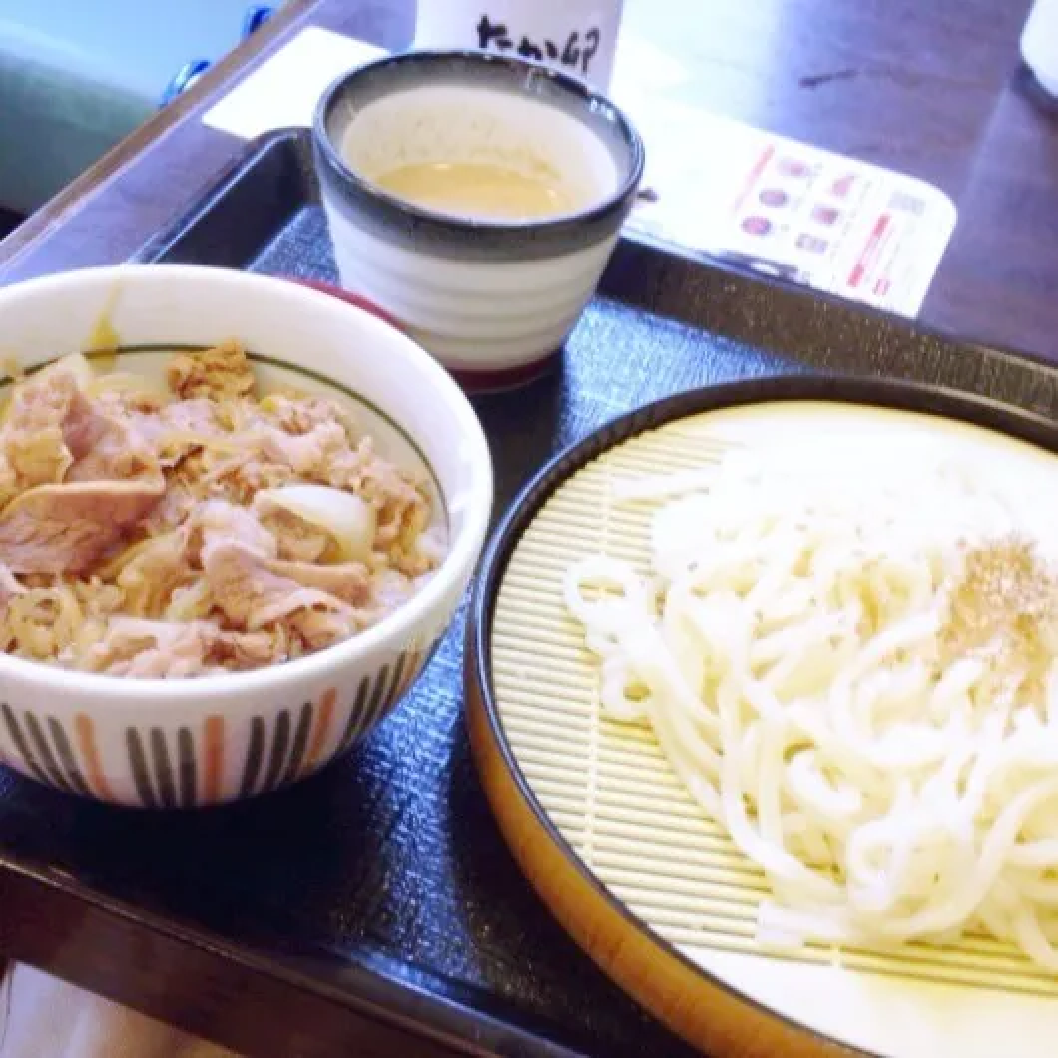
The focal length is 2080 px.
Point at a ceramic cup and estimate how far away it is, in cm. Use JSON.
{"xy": [466, 256], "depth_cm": 50.6}
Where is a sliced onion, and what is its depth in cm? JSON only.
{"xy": [326, 516], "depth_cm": 43.2}
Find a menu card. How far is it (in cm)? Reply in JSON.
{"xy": [699, 182], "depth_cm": 67.7}
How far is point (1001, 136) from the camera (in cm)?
74.4
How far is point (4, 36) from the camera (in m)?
0.907
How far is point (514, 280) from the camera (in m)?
0.512
